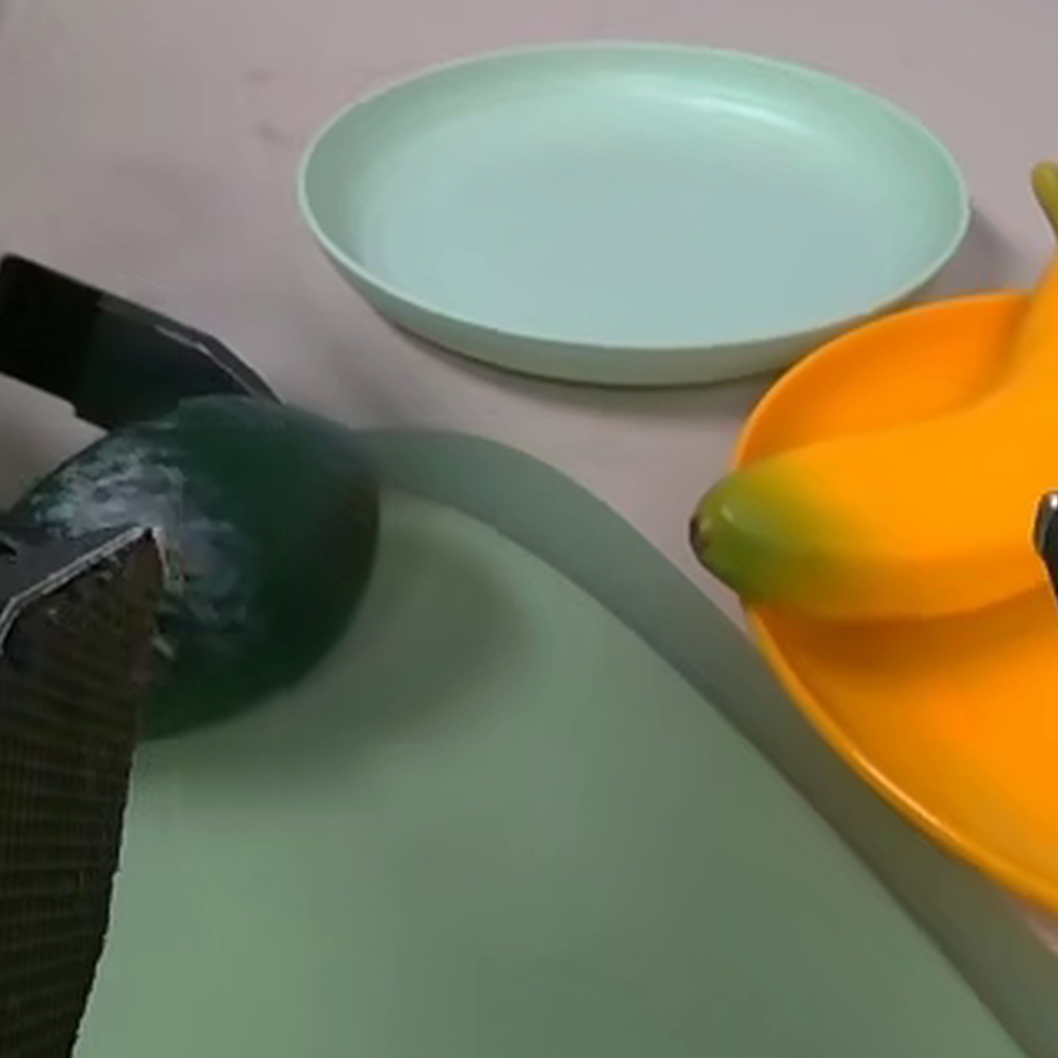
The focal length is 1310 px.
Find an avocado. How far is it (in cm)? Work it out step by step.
Pixel: (257, 492)
Opposite edges: (156, 420), (301, 673)
Size in pixels = √((301 - 156)² + (673 - 420)²) = 292 px
Physical size ≈ 5.1 cm
Distance = focal length · physical size / size in pixels = 1310 · 5.1 / 292 = 22.9 cm
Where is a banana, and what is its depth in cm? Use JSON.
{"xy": [907, 522], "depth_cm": 23.7}
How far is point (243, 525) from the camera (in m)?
0.220
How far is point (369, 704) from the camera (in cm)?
24.6
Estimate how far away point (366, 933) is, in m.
0.210
